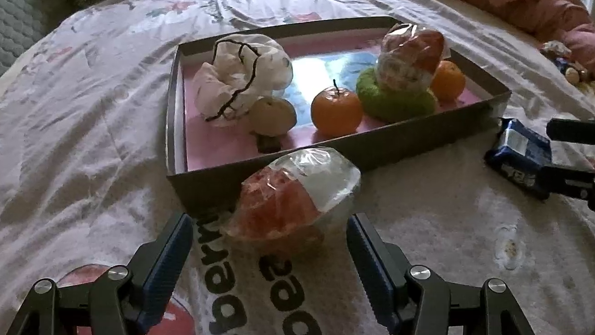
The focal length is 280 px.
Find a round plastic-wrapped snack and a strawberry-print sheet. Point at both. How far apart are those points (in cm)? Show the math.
Round plastic-wrapped snack: pixel (298, 199), depth: about 12.0 cm
Strawberry-print sheet: pixel (56, 187), depth: about 18.4 cm
Gap in the image plane: about 19.6 cm
Depth gap = 18.4 - 12.0 = 6.4 cm
Total distance = sqrt(gap in the image plane^2 + depth gap^2) = sqrt(19.6^2 + 6.4^2) = 20.6 cm
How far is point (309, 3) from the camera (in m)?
0.496
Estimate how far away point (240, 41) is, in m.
0.246
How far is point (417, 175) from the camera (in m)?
0.175
